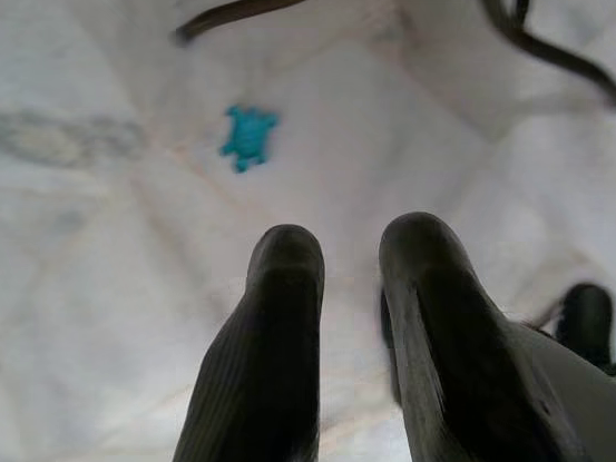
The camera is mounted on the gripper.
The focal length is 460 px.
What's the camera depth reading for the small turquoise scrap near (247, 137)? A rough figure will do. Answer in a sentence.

It's roughly 25 inches from the lens.

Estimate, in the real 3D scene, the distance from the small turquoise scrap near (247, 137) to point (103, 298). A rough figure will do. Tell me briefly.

Just about 12 inches.

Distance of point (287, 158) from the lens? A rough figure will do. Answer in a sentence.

It's about 25 inches away.

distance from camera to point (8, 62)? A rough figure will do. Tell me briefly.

About 28 inches from the camera.

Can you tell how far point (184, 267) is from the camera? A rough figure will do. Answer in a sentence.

It's 25 inches away.

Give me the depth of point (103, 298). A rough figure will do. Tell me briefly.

About 26 inches.

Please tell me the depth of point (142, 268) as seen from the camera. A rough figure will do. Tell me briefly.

Depth: 26 inches.

